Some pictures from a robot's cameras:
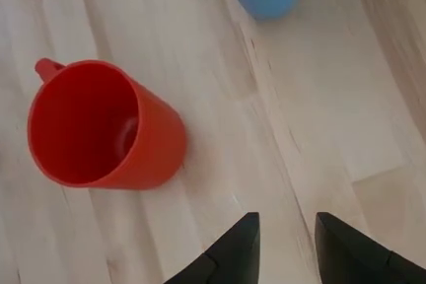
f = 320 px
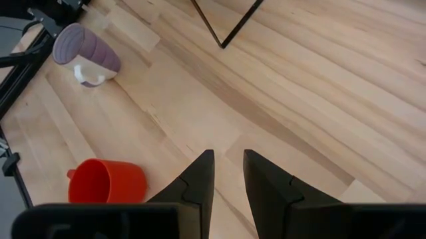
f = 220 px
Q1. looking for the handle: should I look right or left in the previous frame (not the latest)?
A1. Left.

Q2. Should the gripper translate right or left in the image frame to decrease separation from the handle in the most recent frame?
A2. Left.

